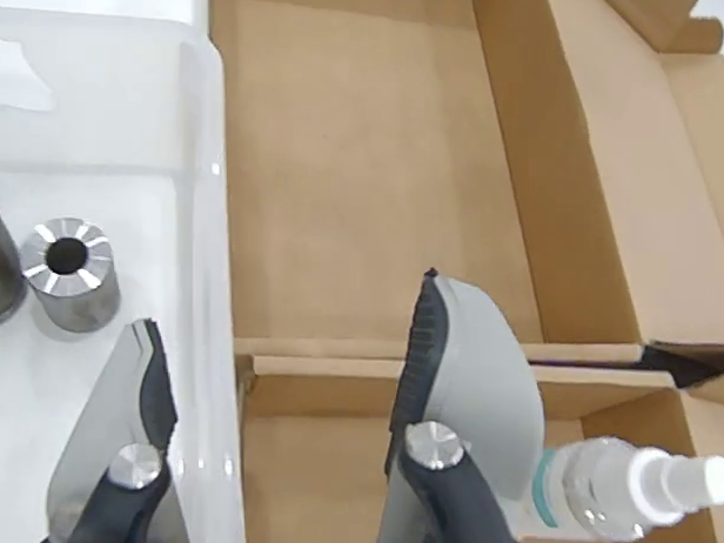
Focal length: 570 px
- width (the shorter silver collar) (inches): 1.5
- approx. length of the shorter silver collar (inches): 2.2
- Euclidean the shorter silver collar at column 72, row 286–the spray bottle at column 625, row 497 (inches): 9.3
